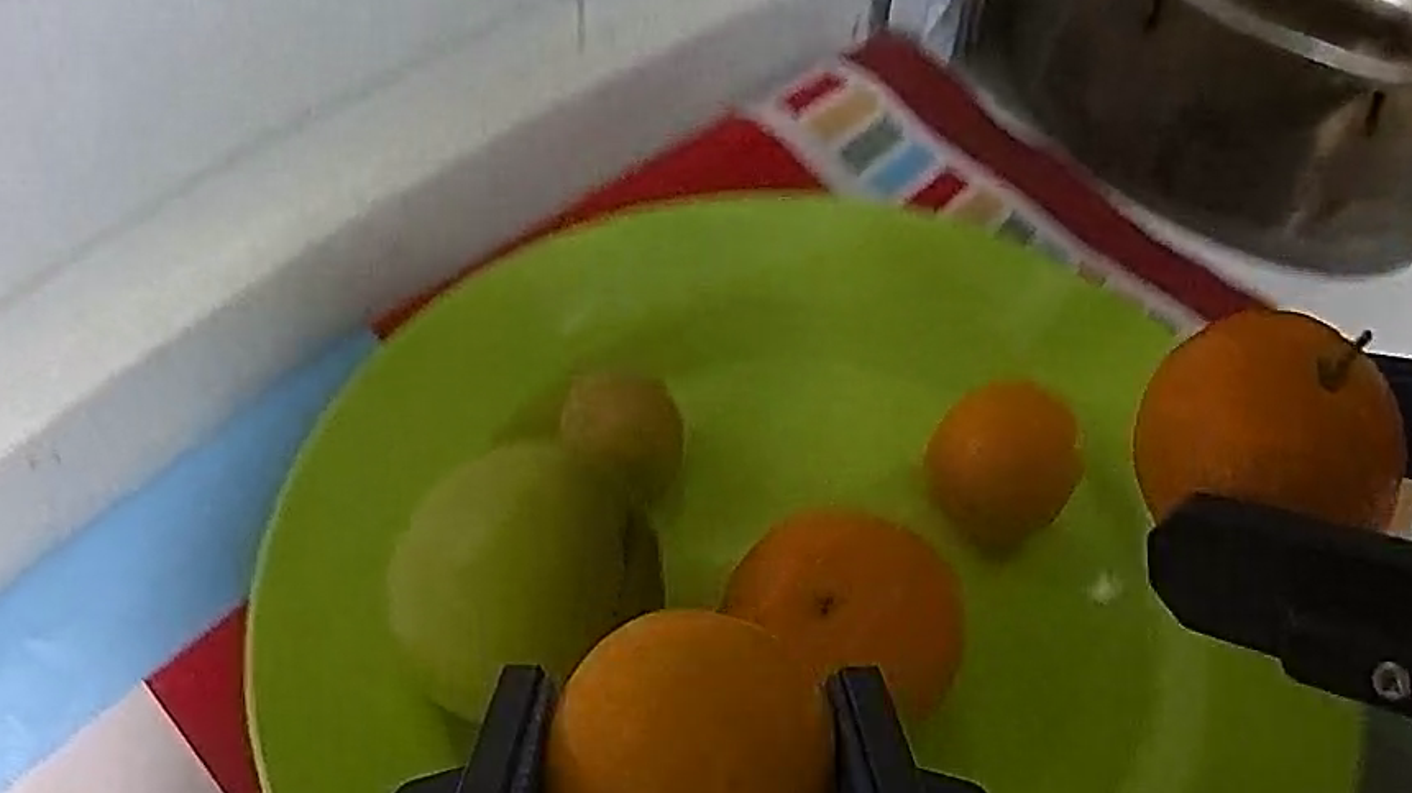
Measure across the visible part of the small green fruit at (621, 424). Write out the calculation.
Actual size ≈ 2.8 cm
Edges: (573, 382), (677, 473)
Size in the image = √((677 − 573)² + (473 − 382)²) = 138 px
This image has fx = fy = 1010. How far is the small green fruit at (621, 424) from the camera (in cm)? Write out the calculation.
Depth = focal length × actual size ÷ size in the image = 1010 × 2.8 ÷ 138 = 20.5 cm
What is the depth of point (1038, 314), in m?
0.236
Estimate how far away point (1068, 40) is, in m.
0.284
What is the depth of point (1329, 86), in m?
0.227
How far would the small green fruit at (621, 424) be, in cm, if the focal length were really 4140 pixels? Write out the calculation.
Depth = focal length × actual size ÷ size in the image = 4140 × 2.8 ÷ 138 = 84.0 cm
